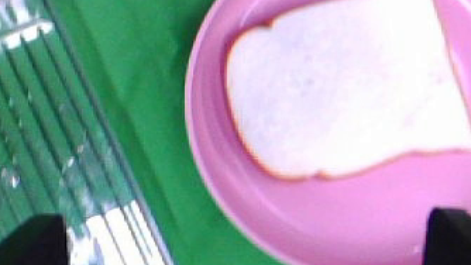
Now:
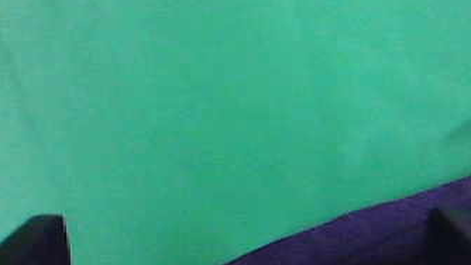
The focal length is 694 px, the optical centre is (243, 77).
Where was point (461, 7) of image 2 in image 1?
out of view
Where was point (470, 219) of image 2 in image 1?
on the gripper
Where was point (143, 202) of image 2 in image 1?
out of view
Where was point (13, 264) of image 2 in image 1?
on the gripper
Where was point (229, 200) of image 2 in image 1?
out of view
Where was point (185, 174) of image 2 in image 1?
out of view
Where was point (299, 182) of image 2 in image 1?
out of view
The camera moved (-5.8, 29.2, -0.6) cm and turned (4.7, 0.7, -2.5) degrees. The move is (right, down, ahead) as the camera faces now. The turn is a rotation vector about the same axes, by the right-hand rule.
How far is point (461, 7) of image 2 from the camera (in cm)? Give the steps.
Same point in image 1: out of view, so can't triangulate
Depth by eye ≈ 38.5 cm
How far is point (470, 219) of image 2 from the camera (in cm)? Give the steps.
Same point in image 1: it moves with the camera, so can't triangulate
Depth by eye ≈ 11.2 cm
